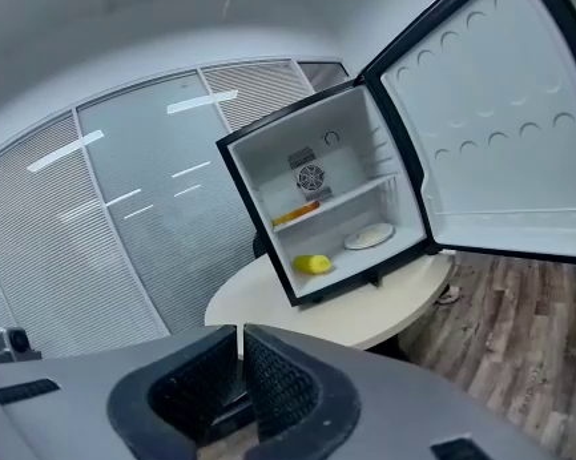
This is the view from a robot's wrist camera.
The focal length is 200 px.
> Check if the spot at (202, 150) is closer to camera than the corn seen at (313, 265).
no
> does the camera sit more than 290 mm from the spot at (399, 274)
yes
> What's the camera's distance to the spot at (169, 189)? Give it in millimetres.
1223
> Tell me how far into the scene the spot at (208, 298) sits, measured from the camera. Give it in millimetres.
1316
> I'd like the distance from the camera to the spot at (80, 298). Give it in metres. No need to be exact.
0.85
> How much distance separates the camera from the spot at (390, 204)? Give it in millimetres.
578
